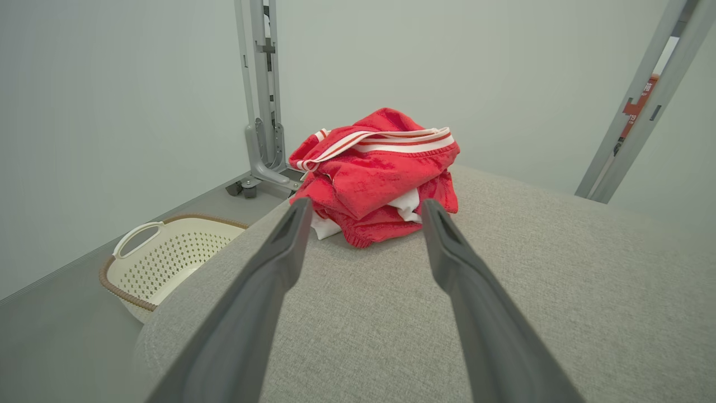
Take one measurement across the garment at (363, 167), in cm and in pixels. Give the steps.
Physical size ≈ 12.8 cm
Endpoints: (349, 125), (388, 239)
Size in the image = √((388 − 349)² + (239 − 125)²) = 120 px
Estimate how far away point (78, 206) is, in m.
0.580
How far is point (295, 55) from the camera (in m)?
0.881
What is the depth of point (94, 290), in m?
0.597
